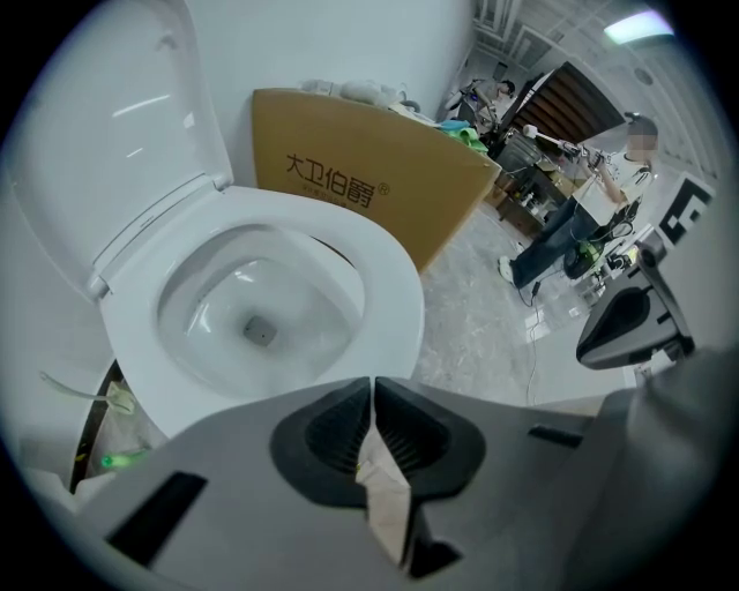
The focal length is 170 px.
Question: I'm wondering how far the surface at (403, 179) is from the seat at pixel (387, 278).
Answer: 0.362 meters

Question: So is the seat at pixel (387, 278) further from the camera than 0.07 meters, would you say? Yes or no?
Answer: yes

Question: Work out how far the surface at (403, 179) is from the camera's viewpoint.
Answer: 0.389 meters

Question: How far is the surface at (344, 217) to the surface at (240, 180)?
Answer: 0.680 meters

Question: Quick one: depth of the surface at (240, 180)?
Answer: 0.527 meters

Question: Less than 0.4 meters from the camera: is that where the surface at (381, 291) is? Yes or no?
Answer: yes

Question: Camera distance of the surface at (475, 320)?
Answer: 0.897 meters

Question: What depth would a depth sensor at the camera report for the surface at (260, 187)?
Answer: 0.612 meters

